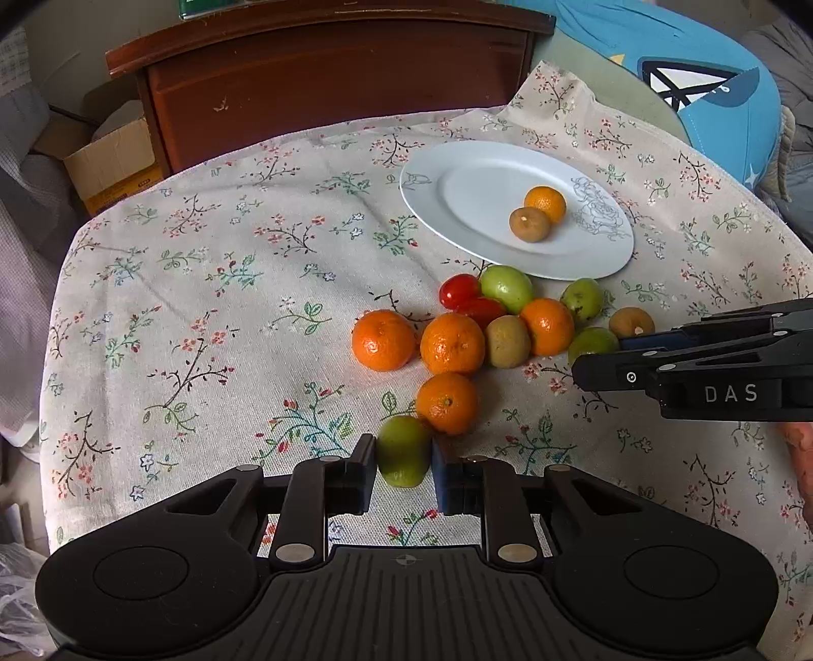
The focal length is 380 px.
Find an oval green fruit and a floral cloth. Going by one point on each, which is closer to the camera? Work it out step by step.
Oval green fruit: at (403, 445), depth ≈ 14.1 cm
Floral cloth: at (204, 305), depth ≈ 21.8 cm
Compare the depths: 14.1 < 21.8
Closer to the camera: oval green fruit
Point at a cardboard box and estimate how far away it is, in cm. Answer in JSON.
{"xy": [112, 168], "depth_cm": 32.5}
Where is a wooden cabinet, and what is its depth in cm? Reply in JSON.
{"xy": [331, 92], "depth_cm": 31.4}
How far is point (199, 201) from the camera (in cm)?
28.2
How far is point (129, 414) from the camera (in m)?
0.17
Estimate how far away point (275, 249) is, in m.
0.25
